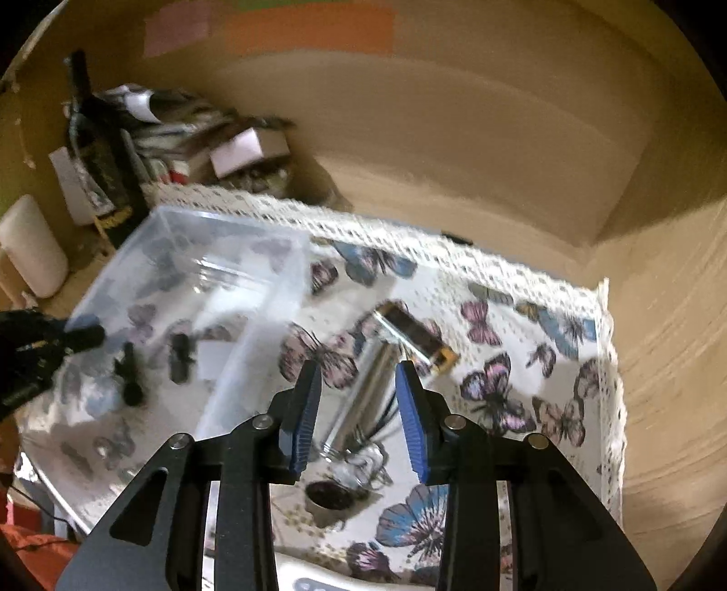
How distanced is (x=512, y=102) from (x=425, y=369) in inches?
11.20

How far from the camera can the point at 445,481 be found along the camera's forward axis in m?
0.07

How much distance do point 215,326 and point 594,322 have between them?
1.328ft

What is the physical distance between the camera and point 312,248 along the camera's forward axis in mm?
286

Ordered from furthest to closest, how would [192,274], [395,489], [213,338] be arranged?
[192,274] → [213,338] → [395,489]

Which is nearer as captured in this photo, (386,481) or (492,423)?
(386,481)

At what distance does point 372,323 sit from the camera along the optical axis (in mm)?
245

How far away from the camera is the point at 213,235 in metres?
0.23

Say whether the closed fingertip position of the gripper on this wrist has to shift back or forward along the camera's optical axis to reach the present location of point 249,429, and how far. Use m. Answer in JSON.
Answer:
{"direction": "back", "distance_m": 0.058}

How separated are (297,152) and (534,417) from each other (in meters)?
0.40

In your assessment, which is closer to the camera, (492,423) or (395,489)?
(395,489)

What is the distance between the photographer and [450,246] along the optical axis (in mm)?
283

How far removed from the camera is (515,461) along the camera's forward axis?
0.06 meters

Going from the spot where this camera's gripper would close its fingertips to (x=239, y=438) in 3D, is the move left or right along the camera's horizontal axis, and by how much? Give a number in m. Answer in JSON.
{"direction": "left", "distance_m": 0.034}

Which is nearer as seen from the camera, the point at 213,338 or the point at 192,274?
the point at 213,338

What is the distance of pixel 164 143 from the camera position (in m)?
0.22

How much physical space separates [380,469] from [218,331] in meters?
0.17

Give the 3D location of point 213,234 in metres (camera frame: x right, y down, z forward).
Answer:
(-0.130, -0.061, 0.227)

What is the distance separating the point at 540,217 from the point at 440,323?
206mm

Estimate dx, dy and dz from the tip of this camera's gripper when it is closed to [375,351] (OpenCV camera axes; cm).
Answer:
(1.4, 0.4, 9.7)

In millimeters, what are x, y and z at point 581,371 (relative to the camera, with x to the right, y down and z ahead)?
(243, 76, 223)

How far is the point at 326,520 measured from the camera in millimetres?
147

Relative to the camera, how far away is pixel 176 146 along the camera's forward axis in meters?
0.23

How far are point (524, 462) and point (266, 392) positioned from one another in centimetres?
18.4

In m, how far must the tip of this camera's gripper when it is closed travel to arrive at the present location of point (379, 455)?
0.09

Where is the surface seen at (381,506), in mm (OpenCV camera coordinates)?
(18, 142, 156)

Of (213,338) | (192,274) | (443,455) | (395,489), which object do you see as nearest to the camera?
(443,455)
